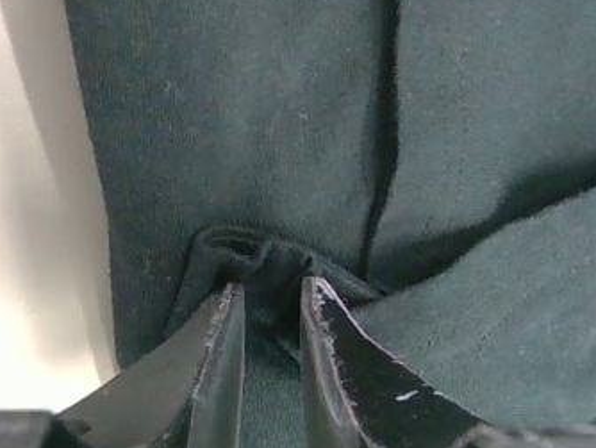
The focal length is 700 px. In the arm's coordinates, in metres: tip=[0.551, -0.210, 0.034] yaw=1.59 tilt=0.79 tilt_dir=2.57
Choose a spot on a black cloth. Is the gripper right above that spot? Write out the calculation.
Black cloth: at (463, 49)
Where the gripper would land: (268, 296)
Error right in the image ≈ 0.046 m
Error up in the image ≈ 0.051 m
Image right, in the arm's axes = (cos(yaw), sin(yaw)) = (cos(1.59), sin(1.59)) = (-0.019, 1.000)
Image up, in the arm's axes = (-sin(yaw), cos(yaw)) = (-1.000, -0.019)
Move = error right × image right + error up × image up = 0.046 × (-0.019, 1.000) + 0.051 × (-1.000, -0.019) = (-0.052, 0.045) m
Goal = tip + move = (0.551, -0.210) + (-0.052, 0.045) = (0.499, -0.165) m
Length of the move = √((-0.052)² + 0.045²) = 0.069 m
Lined up (within 0.02 m)? 0.069 ≥ 0.02, so no
